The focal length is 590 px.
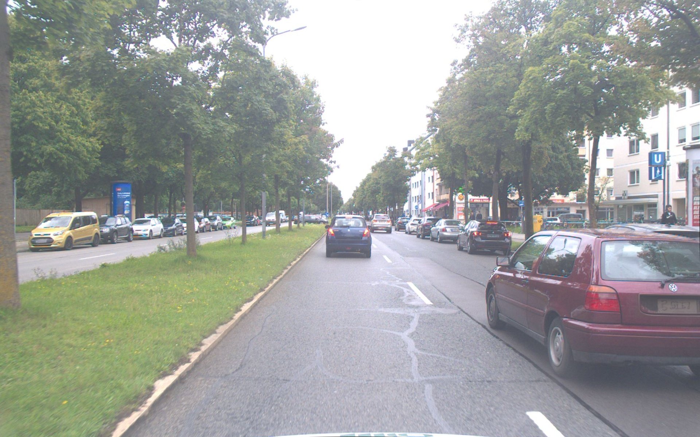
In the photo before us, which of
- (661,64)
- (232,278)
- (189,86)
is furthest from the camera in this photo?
(661,64)

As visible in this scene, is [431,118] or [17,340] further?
[431,118]

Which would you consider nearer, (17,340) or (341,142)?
(17,340)

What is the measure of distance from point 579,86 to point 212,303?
44.2 ft

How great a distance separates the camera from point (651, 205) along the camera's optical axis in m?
55.7

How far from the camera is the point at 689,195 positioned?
78.3ft

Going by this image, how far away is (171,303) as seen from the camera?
28.8 feet

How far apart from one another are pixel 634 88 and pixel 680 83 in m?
4.56

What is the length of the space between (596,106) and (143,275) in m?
15.2

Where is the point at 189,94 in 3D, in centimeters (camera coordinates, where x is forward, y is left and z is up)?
(1263, 358, 246)

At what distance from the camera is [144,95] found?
13.7m

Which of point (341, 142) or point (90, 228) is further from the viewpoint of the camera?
point (341, 142)

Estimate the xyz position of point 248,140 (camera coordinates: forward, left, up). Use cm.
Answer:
(1588, 289, 193)

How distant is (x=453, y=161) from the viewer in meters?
42.2

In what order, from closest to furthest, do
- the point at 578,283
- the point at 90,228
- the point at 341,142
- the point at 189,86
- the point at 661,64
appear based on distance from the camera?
1. the point at 578,283
2. the point at 189,86
3. the point at 661,64
4. the point at 90,228
5. the point at 341,142

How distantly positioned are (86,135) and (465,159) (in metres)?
26.4

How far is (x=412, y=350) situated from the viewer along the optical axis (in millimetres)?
6704

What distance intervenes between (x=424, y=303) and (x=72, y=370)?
6355 millimetres

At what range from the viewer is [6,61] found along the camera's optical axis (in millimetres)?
7010

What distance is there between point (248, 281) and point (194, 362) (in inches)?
226

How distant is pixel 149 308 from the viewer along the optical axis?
819 centimetres

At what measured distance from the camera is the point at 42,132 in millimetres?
35327

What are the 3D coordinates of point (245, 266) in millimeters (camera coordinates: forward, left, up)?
(14363, 2691, -1188)
